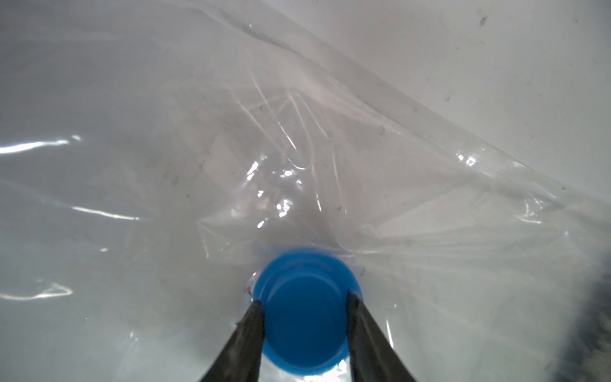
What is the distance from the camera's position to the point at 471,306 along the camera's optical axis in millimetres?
121

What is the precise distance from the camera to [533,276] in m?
0.128

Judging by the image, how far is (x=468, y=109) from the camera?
12.5 centimetres

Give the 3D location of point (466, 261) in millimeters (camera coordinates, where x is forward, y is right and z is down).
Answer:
(122, 92, 40)

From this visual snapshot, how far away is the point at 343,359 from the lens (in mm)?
91

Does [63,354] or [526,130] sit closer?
[63,354]

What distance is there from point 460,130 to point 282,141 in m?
0.102

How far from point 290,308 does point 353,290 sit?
0.106 feet

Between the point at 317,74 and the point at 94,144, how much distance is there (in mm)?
109

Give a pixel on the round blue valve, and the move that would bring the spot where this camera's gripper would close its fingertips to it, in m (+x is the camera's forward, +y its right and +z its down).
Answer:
(304, 323), offset (-0.009, 0.000, 0.001)

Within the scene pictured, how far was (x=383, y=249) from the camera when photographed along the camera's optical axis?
115 millimetres

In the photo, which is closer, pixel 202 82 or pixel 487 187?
pixel 202 82

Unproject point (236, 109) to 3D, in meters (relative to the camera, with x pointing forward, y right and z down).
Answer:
(0.106, -0.033, -0.035)

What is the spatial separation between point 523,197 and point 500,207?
0.018 metres

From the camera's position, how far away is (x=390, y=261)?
0.115 meters

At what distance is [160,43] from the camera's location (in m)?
0.102

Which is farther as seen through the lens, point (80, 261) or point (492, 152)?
point (492, 152)

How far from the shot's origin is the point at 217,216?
0.103m
